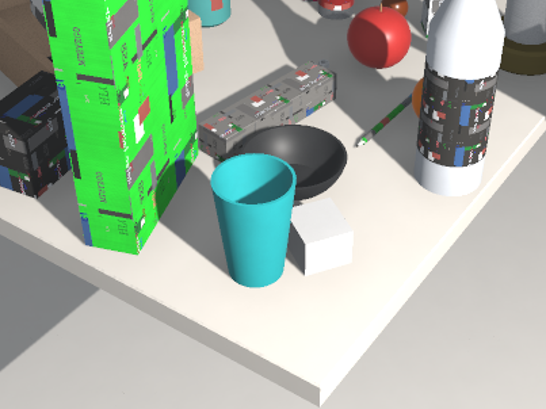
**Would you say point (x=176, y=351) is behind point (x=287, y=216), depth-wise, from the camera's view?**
yep

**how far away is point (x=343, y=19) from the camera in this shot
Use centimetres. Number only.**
130.6

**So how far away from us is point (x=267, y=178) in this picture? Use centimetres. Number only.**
89.4

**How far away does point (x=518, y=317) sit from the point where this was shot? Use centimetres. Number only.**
200.1

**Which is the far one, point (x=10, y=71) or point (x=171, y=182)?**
point (x=10, y=71)

